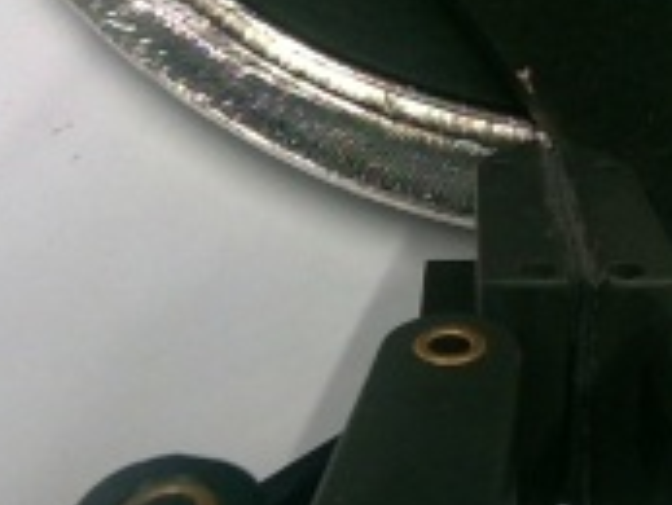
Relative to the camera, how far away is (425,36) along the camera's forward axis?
112 mm

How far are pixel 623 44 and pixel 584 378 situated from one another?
51 mm

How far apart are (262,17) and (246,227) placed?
0.027 meters

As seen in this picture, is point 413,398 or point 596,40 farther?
point 596,40

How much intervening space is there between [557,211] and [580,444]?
2.5 cm

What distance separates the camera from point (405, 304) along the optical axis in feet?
0.350

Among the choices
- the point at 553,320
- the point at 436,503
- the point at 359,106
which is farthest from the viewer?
the point at 359,106

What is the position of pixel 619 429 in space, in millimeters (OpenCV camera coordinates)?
(28, 18, 81)

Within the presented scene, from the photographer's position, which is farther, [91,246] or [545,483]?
[91,246]

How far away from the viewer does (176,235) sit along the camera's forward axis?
11.4 cm

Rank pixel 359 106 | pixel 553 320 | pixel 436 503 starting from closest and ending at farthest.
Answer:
pixel 436 503 → pixel 553 320 → pixel 359 106

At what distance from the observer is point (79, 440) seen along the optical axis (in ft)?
0.335

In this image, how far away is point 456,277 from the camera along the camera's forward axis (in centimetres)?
9.4

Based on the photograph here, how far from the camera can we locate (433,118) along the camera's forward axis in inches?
4.15

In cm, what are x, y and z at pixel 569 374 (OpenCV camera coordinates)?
(2.3, 1.2, 8.2)

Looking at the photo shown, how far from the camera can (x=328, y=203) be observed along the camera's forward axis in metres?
0.107

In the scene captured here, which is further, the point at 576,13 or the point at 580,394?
the point at 576,13

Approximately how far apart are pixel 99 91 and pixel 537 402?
7.6cm

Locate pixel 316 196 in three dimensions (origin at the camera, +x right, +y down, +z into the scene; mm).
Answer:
(-2, -7, 109)

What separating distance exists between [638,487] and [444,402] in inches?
1.09

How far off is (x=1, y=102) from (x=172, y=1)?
2.9 centimetres

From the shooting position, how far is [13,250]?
0.371 feet

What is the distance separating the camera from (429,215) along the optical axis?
0.102 meters
